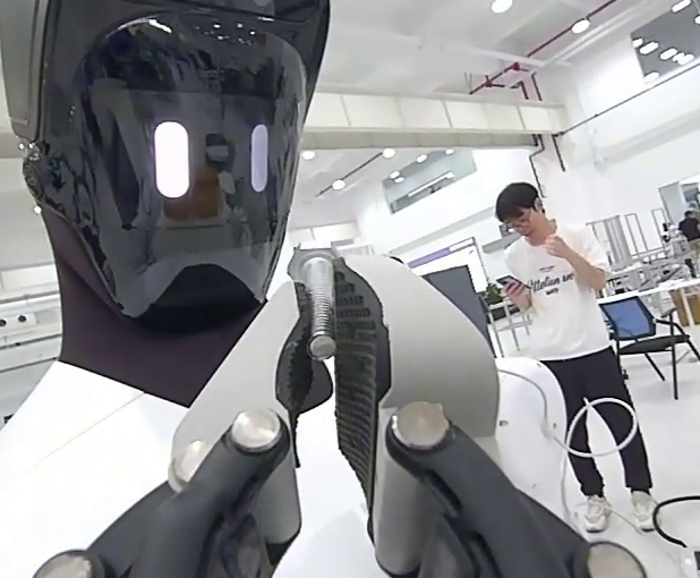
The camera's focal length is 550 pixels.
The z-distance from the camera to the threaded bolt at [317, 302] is 128 mm.
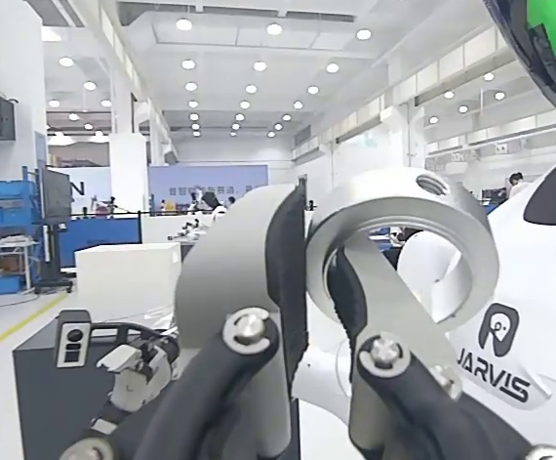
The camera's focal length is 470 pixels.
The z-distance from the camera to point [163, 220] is 6526 mm.
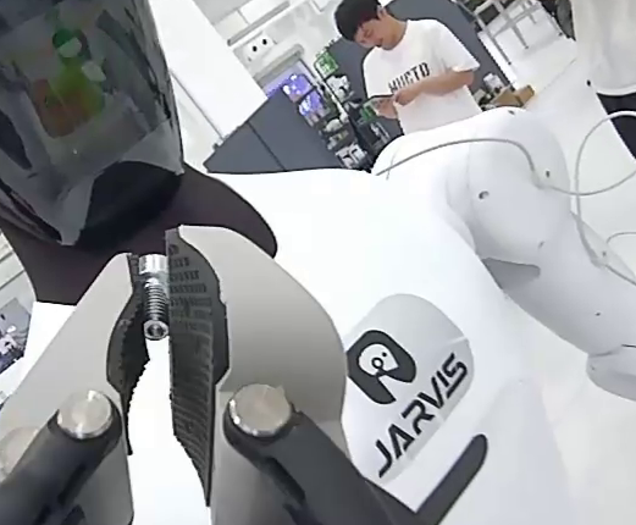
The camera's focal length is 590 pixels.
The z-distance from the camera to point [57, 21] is 260 mm.
